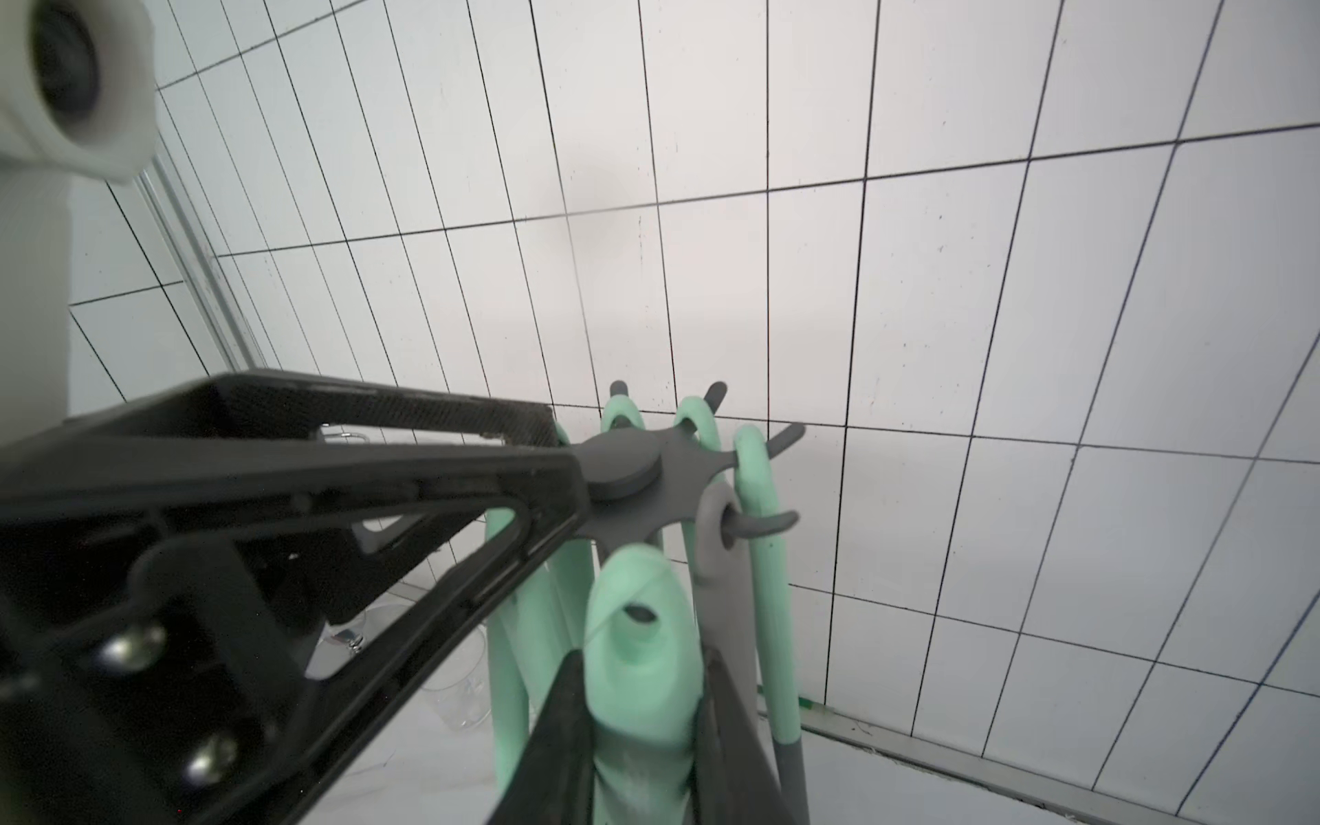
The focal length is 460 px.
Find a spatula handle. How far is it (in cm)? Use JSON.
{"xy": [636, 685], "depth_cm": 7.4}
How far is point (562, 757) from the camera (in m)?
0.066
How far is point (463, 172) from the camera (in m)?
0.387
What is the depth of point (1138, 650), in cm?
33.3
